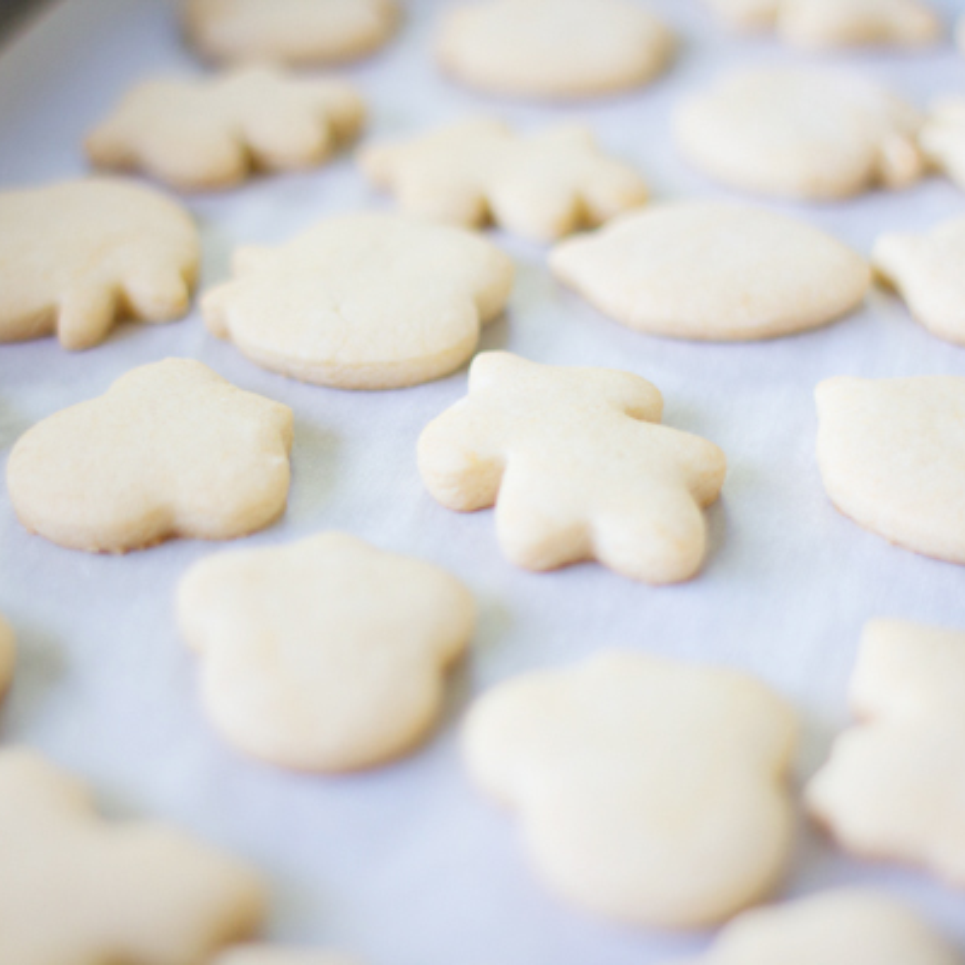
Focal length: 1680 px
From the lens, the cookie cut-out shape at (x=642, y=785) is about 240 mm away.
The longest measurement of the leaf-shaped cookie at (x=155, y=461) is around 49 mm.
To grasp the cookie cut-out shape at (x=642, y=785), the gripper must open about 50 mm.
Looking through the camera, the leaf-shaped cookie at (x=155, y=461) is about 287 mm away.
